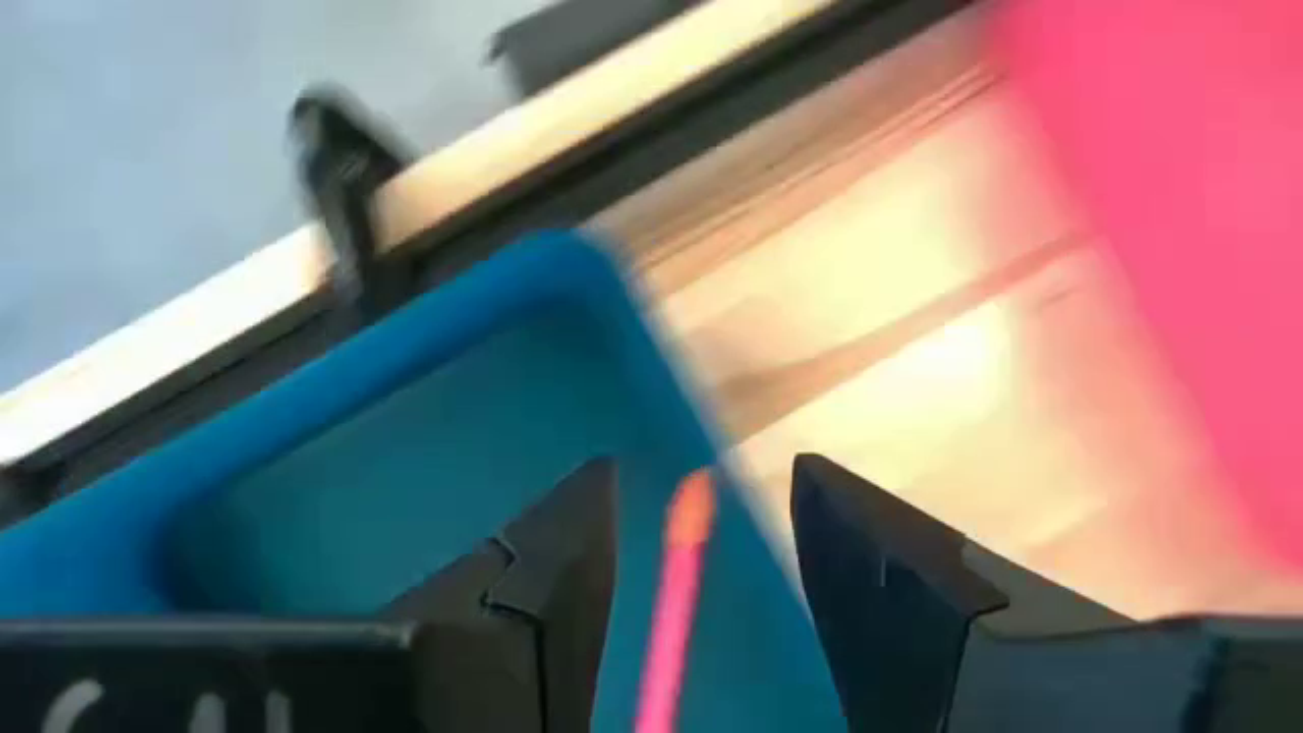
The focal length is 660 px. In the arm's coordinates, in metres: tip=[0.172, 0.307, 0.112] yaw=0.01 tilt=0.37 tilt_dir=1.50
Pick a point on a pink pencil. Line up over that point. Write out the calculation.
Pink pencil: at (689, 520)
Where the gripper would land: (677, 435)
Gap right in the picture ≈ 0.004 m
Gap up in the picture ≈ -0.028 m
Picture right, in the arm's axes = (cos(yaw), sin(yaw)) = (cos(0.01), sin(0.01)) = (1.000, 0.010)
Picture up, in the arm's axes = (-sin(yaw), cos(yaw)) = (-0.010, 1.000)
Move = gap right × picture right + gap up × picture up = 0.004 × (1.000, 0.010) + (-0.028) × (-0.010, 1.000) = (0.004, -0.028) m
Target = tip + move = (0.172, 0.307) + (0.004, -0.028) = (0.176, 0.279) m
Length of the move = √(0.004² + (-0.028)²) = 0.028 m
Already lined up (within 0.02 m)? 0.028 ≥ 0.02, so no
